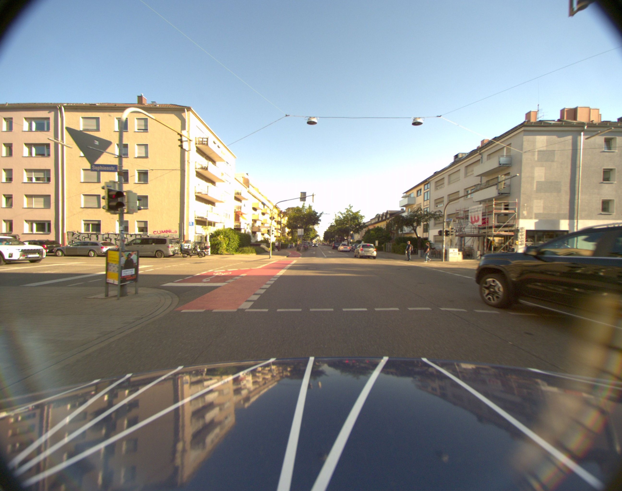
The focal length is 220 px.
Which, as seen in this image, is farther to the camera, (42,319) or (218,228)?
(218,228)

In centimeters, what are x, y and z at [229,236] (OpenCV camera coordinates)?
(-941, -123, 2475)

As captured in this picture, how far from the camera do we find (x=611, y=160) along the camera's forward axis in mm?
19712

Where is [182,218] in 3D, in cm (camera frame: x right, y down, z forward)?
(-1401, -314, 2356)

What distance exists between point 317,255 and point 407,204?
2693 centimetres

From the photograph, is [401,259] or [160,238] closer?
[160,238]

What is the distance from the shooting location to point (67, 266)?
1281cm

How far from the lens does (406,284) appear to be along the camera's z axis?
799cm

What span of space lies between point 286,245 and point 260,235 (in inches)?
383

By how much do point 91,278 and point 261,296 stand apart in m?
8.64

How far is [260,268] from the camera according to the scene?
13.0 metres

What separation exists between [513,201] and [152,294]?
1118 inches

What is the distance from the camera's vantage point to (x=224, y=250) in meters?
23.7

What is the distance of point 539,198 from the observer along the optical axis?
19.9m

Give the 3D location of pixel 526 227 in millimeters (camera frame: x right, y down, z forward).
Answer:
(19638, -1858, 20023)

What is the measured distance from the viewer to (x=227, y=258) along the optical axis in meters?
21.1

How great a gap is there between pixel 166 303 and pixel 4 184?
35.3 m

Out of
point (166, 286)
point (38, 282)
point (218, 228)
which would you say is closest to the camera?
point (166, 286)

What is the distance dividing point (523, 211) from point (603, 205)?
8055mm

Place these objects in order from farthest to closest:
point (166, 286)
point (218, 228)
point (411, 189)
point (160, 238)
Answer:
point (411, 189)
point (218, 228)
point (160, 238)
point (166, 286)

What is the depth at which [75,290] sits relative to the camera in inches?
289

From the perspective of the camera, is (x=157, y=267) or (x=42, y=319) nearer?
(x=42, y=319)

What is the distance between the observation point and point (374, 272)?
1110cm
